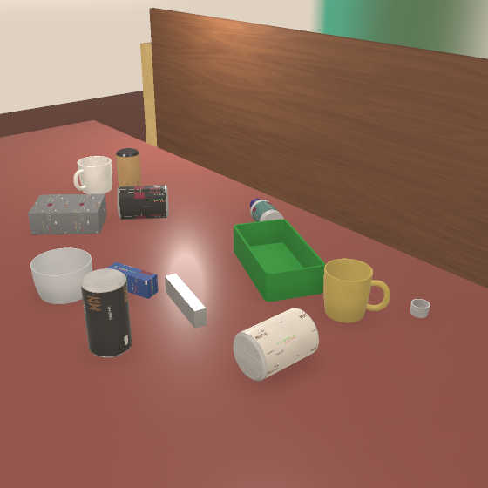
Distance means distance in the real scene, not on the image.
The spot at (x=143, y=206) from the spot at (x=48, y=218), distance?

20.0 centimetres

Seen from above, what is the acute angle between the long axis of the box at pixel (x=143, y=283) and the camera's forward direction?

61°

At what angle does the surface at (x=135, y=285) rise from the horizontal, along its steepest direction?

90°

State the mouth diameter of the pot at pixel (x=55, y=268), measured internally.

10.1 centimetres

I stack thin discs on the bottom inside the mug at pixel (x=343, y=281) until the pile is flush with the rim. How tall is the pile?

7.7 centimetres

